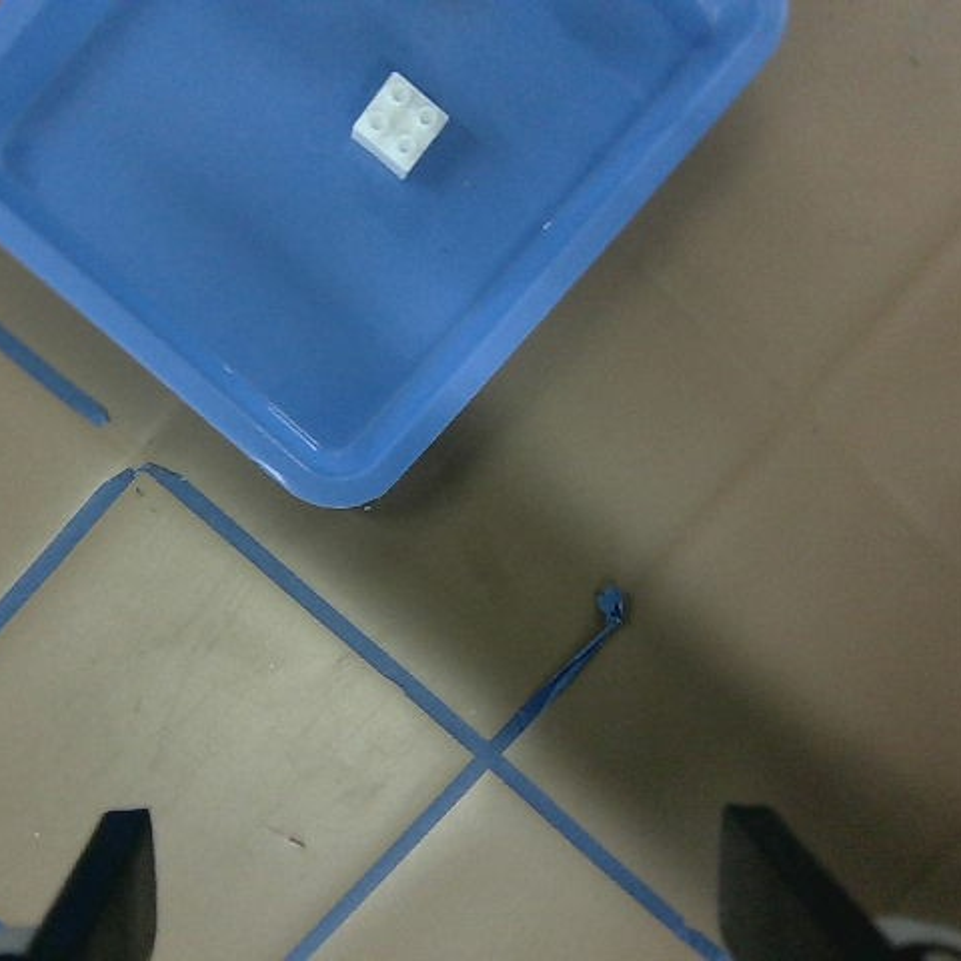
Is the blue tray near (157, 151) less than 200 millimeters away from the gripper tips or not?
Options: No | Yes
No
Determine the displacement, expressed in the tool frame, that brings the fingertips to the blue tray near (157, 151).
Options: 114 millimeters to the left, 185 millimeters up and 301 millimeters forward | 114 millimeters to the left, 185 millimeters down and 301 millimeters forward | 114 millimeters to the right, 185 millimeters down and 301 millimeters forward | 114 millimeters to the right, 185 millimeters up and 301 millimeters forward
114 millimeters to the left, 185 millimeters up and 301 millimeters forward
